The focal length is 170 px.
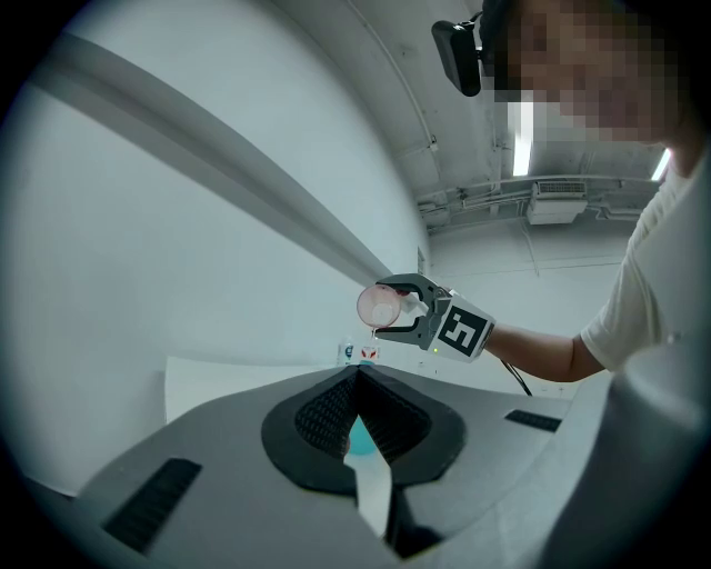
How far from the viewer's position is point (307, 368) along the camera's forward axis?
720 mm

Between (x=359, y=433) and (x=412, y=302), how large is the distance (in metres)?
2.030

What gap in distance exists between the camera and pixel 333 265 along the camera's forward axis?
1.022 metres

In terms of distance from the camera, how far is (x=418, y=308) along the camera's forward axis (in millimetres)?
2249

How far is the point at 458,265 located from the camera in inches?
101.15

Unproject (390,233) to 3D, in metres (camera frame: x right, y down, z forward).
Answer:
(0.301, -0.429, 1.390)

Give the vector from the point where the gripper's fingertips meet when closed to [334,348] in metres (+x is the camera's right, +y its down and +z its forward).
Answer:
(-0.131, 0.339, 0.863)

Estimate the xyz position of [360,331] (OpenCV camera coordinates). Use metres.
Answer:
(0.038, 0.354, 1.206)

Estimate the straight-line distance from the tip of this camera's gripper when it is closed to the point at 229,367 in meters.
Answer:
0.601

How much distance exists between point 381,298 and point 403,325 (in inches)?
70.31

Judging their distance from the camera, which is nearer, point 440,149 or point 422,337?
point 422,337

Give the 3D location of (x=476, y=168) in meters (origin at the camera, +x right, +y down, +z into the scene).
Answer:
(1.633, -1.566, 1.712)

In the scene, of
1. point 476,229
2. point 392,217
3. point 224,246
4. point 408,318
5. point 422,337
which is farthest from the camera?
point 476,229

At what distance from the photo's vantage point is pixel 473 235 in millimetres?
2540

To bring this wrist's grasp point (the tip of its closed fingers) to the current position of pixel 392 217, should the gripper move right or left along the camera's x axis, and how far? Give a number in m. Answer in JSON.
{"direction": "right", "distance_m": 0.340}

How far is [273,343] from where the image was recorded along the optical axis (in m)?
0.662

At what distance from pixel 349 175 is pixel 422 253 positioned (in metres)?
1.799

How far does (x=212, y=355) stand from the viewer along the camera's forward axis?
1.497 feet

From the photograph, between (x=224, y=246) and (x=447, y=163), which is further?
(x=447, y=163)

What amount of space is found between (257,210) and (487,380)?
3.033 m

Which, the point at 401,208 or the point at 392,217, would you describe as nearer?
the point at 392,217

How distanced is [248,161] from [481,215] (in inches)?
131.79

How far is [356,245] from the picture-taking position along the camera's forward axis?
103.4 centimetres

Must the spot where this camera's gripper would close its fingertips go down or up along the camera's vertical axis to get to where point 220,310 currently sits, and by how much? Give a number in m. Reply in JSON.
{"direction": "down", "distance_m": 0.043}

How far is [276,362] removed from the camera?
25.84 inches

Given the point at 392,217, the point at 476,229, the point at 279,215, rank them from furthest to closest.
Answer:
the point at 476,229, the point at 392,217, the point at 279,215

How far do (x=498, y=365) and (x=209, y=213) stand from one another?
3.154m
